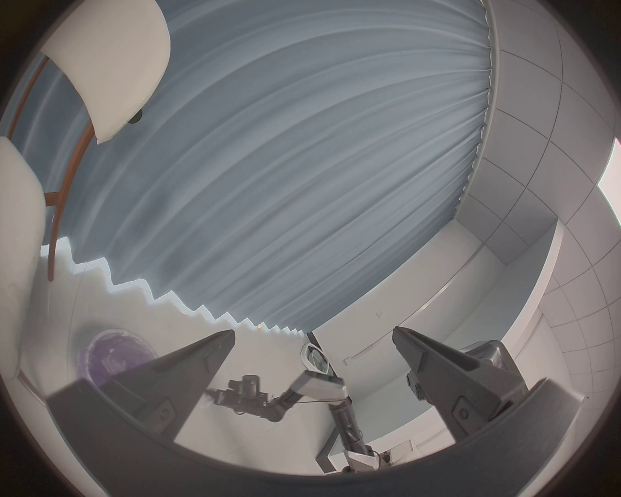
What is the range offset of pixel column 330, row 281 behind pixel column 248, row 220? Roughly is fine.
27 inches.
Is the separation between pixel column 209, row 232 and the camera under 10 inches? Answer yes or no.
No.
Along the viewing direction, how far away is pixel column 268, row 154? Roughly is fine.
20 inches.
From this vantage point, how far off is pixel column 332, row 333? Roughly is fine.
78 inches.
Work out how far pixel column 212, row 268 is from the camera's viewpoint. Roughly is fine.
28 inches.
